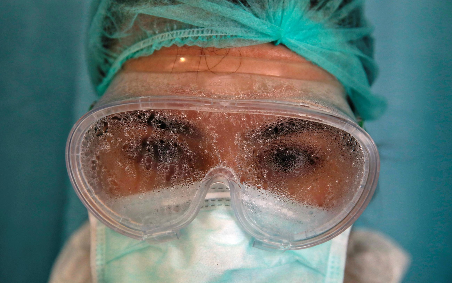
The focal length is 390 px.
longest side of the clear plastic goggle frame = 15.2 cm
